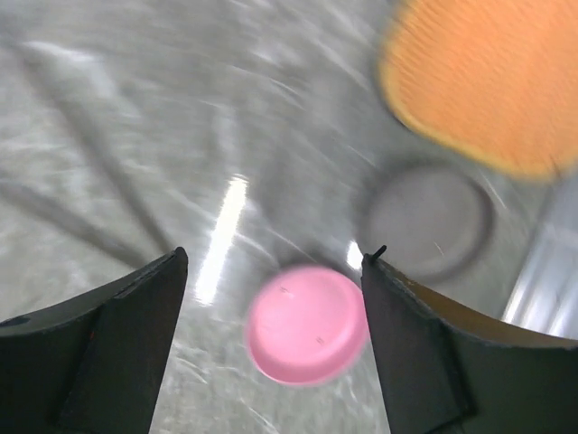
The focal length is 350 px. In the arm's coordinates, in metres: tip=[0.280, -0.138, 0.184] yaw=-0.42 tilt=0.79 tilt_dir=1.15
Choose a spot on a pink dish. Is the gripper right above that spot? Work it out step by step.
Pink dish: at (308, 330)
Going straight down, the gripper lands at: (283, 220)
Gap right in the picture ≈ 0.024 m
Gap up in the picture ≈ -0.103 m
Picture right, in the arm's axes = (cos(yaw), sin(yaw)) = (cos(-0.42), sin(-0.42)) = (0.913, -0.408)
Picture up, in the arm's axes = (-sin(yaw), cos(yaw)) = (0.408, 0.913)
Move = gap right × picture right + gap up × picture up = 0.024 × (0.913, -0.408) + (-0.103) × (0.408, 0.913) = (-0.020, -0.104) m
New position = tip + move = (0.280, -0.138) + (-0.020, -0.104) = (0.260, -0.242) m
Length of the move = √((-0.020)² + (-0.104)²) = 0.106 m
Lined up (within 0.02 m)? 0.106 ≥ 0.02, so no
